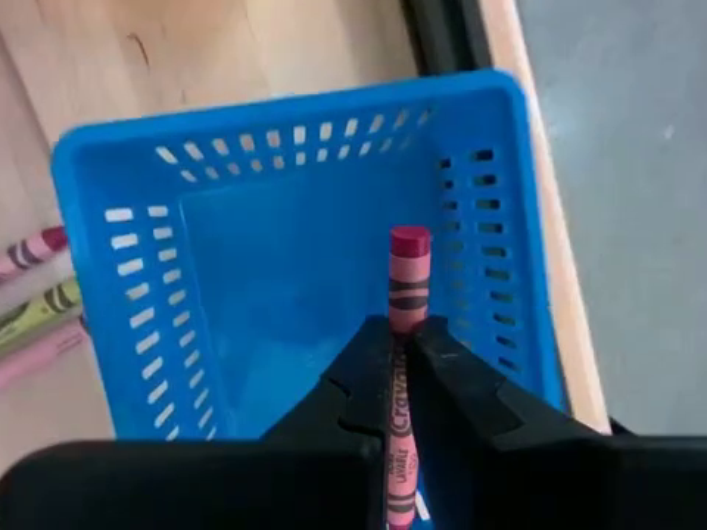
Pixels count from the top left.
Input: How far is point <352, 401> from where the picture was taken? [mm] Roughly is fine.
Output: 68
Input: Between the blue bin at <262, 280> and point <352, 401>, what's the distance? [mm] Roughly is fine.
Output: 108
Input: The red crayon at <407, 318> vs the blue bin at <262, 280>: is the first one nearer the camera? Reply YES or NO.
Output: YES
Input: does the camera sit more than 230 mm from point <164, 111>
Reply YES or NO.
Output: NO
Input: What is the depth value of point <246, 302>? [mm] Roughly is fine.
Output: 170
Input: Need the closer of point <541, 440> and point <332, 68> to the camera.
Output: point <541, 440>
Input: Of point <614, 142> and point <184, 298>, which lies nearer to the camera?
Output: point <184, 298>
